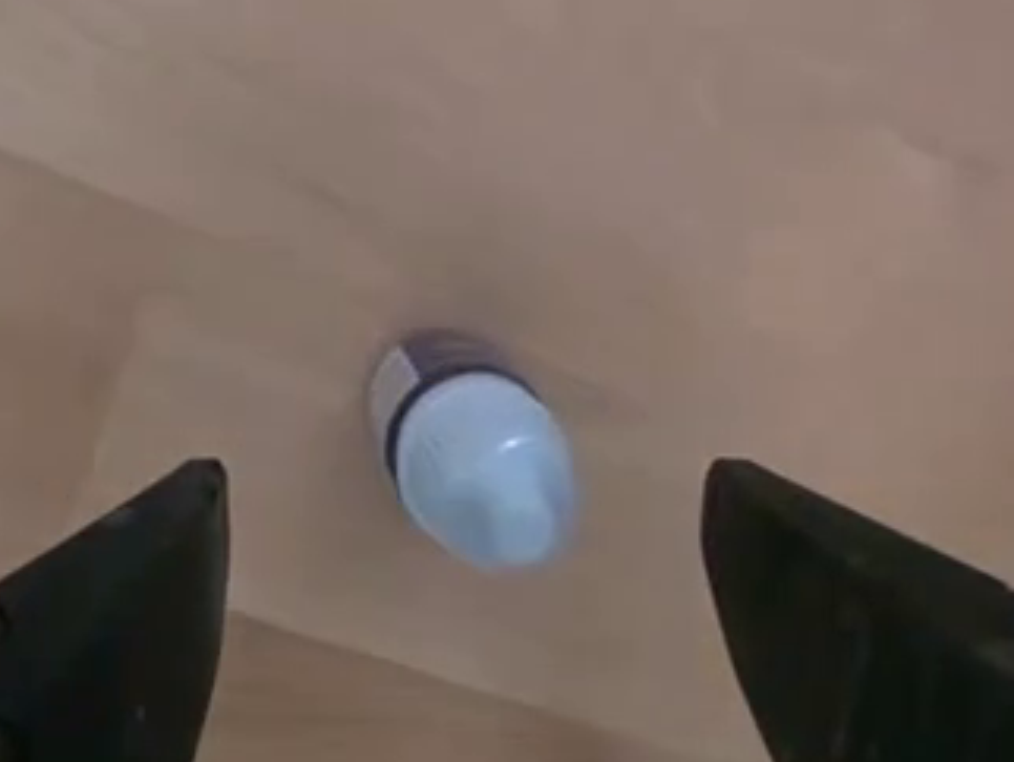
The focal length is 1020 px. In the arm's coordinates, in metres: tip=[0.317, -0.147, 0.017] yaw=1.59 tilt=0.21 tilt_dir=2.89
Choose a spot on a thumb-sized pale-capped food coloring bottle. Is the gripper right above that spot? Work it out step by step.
Thumb-sized pale-capped food coloring bottle: pixel (464, 454)
Going straight down, the gripper lands at: (495, 515)
Error right in the picture ≈ -0.005 m
Error up in the picture ≈ 0.008 m
Picture right, in the arm's axes = (cos(yaw), sin(yaw)) = (cos(1.59), sin(1.59)) = (-0.019, 1.000)
Picture up, in the arm's axes = (-sin(yaw), cos(yaw)) = (-1.000, -0.019)
Move = error right × picture right + error up × picture up = -0.005 × (-0.019, 1.000) + 0.008 × (-1.000, -0.019) = (-0.008, -0.005) m
Goal = tip + move = (0.317, -0.147) + (-0.008, -0.005) = (0.309, -0.152) m
Distance to move = √((-0.008)² + (-0.005)²) = 0.009 m
Lined up (within 0.02 m)? 0.009 < 0.02, so yes
